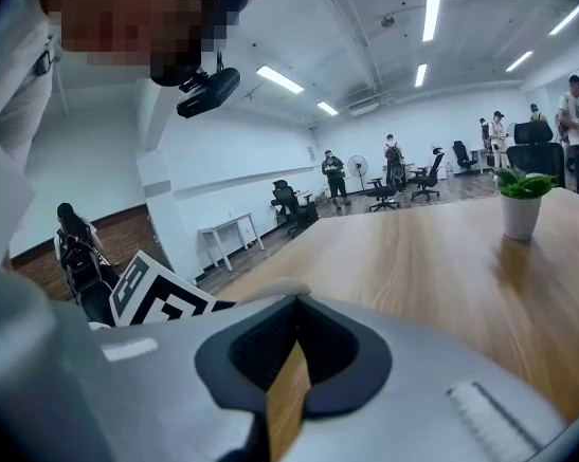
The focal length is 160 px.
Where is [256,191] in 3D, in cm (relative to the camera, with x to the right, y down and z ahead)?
(-76.7, -90.0, 356.6)

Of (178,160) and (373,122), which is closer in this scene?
(178,160)

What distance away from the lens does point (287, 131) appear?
436.5 cm

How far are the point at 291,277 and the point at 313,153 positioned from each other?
236.45 inches

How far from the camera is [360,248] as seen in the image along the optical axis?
0.424 meters

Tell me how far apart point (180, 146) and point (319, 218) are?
130.35 inches

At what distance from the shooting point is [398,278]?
10.44 inches

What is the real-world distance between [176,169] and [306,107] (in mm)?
4199

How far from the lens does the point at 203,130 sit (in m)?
2.468

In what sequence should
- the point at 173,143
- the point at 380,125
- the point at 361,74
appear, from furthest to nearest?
the point at 380,125, the point at 361,74, the point at 173,143

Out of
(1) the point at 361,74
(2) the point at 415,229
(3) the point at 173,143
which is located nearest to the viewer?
(2) the point at 415,229

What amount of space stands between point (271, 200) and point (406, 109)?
5.192 meters

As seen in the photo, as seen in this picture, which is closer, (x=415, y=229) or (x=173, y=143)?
(x=415, y=229)

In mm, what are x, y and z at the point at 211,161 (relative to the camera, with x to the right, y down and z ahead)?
(-1483, -1278, 2643)

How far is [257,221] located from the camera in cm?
358.0

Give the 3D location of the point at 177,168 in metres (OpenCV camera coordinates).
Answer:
(-1.856, -0.980, 2.191)

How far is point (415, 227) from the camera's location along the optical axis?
40.6 centimetres

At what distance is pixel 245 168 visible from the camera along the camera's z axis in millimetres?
3234

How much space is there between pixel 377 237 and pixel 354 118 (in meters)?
5.995

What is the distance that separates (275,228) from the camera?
4.003m

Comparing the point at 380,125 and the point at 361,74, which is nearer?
the point at 361,74

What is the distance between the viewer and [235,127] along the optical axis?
2994 mm

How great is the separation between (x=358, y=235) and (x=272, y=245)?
2588 mm
